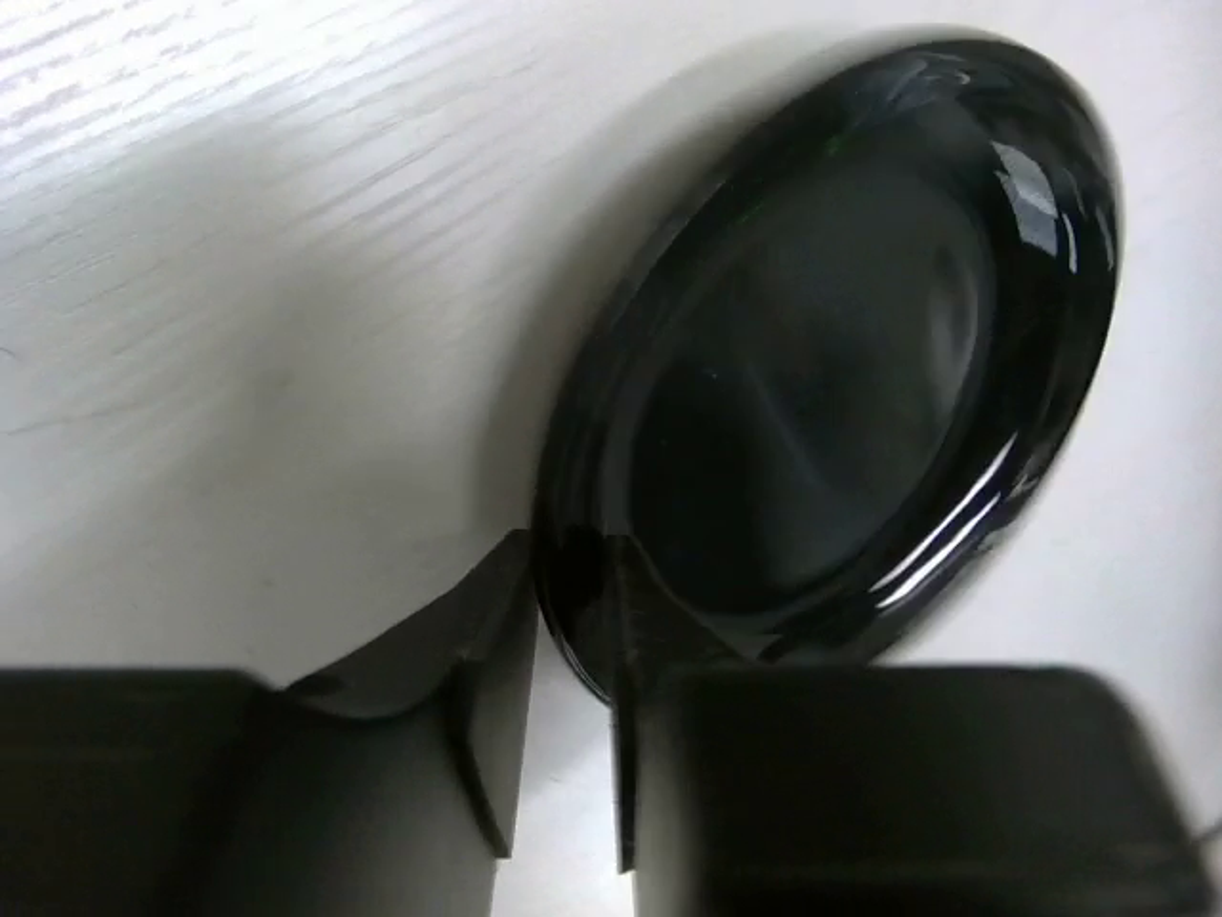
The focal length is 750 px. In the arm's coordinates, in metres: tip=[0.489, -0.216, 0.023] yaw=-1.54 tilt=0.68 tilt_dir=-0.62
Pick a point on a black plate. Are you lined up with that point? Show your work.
Black plate: pixel (825, 390)
Going straight down, the gripper lands at: (568, 549)
Error right in the picture ≈ 0.065 m
Error up in the picture ≈ 0.025 m
Picture right, in the arm's axes = (cos(yaw), sin(yaw)) = (cos(-1.54), sin(-1.54)) = (0.031, -1.000)
Picture up, in the arm's axes = (-sin(yaw), cos(yaw)) = (1.000, 0.031)
Move = error right × picture right + error up × picture up = 0.065 × (0.031, -1.000) + 0.025 × (1.000, 0.031) = (0.027, -0.064) m
Goal = tip + move = (0.489, -0.216) + (0.027, -0.064) = (0.516, -0.280) m
Distance to move = √(0.027² + (-0.064)²) = 0.069 m
Lined up (within 0.02 m)? 0.069 ≥ 0.02, so no
